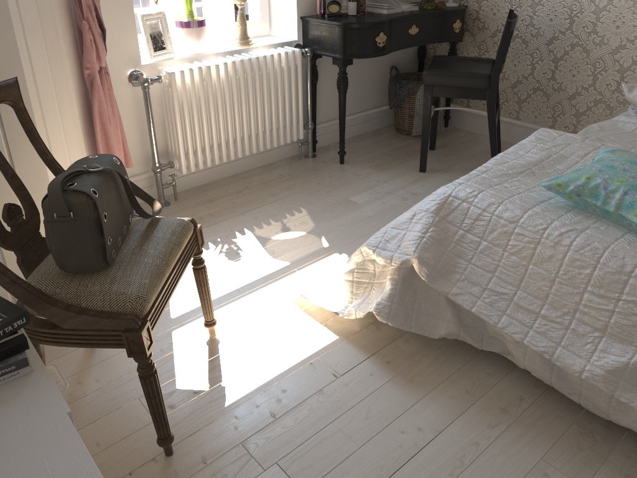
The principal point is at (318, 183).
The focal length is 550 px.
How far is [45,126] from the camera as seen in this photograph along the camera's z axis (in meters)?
1.82

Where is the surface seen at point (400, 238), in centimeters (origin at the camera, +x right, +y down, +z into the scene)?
(27, 18, 177)

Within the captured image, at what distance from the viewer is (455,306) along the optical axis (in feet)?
5.64

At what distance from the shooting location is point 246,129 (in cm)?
291

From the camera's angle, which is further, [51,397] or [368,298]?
[368,298]

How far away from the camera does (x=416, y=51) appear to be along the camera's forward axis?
389 cm

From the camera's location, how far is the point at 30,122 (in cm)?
157

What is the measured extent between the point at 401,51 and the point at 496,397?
266 centimetres

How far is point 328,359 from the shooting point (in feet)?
5.80

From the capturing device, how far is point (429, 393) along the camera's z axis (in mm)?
1636

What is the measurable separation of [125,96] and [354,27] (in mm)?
1222

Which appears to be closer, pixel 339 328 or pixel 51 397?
pixel 51 397

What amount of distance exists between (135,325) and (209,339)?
634mm

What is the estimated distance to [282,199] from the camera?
9.33ft

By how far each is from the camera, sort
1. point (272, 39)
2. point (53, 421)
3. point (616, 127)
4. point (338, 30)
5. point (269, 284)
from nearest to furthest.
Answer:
point (53, 421) < point (269, 284) < point (616, 127) < point (338, 30) < point (272, 39)

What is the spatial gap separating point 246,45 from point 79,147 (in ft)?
4.04

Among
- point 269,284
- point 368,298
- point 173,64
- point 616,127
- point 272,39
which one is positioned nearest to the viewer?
point 368,298

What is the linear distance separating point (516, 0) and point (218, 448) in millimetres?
2939

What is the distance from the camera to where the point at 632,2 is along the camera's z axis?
2.81 metres

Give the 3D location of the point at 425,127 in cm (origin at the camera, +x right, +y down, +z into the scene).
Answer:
(59, -31, 303)

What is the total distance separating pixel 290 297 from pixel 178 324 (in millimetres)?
417

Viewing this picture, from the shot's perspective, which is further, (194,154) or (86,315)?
(194,154)

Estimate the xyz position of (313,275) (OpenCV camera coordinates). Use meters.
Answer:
(-0.02, 0.37, 2.21)
